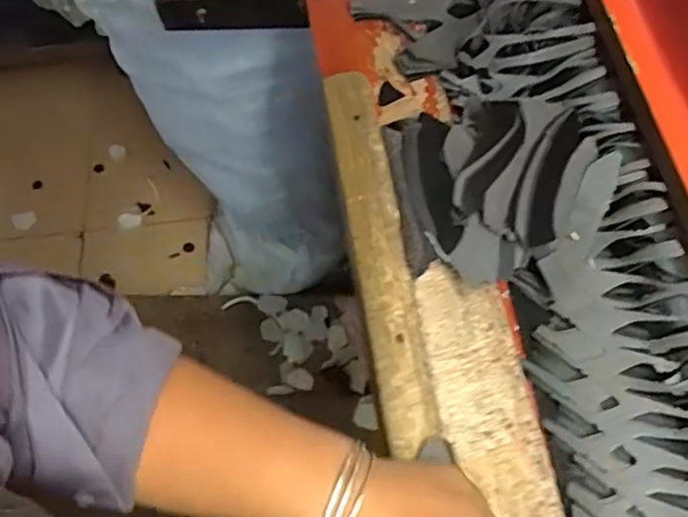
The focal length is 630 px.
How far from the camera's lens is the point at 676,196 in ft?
1.549

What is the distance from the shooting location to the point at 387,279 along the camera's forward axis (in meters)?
0.459

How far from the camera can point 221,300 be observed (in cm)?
153.1

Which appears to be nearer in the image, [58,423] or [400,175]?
[58,423]

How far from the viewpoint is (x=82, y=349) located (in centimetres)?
32.2

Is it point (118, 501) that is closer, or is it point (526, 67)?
point (118, 501)

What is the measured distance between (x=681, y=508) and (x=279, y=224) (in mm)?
993

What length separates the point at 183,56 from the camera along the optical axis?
97.0 centimetres

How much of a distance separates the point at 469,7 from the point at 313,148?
49.5 cm

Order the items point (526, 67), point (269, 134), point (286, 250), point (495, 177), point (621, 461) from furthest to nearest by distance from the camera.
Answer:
point (286, 250)
point (269, 134)
point (526, 67)
point (495, 177)
point (621, 461)

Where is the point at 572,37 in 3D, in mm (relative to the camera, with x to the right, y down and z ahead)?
(204, -197, 560)

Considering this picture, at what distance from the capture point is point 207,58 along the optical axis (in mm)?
946

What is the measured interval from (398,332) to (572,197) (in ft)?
0.630

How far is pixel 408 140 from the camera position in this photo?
1.724 ft

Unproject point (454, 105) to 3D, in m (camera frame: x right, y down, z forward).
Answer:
(0.102, -0.140, 0.581)

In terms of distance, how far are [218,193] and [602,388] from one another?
1.001 m

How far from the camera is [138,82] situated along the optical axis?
1122 millimetres

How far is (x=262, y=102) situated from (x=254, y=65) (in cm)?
8.8

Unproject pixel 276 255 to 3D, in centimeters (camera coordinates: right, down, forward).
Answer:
(-14.8, -0.8, 139.6)

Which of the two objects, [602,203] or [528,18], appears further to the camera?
[528,18]

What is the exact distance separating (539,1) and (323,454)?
18.21 inches

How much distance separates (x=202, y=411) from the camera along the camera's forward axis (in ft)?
1.135

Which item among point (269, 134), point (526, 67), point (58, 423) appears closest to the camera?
point (58, 423)
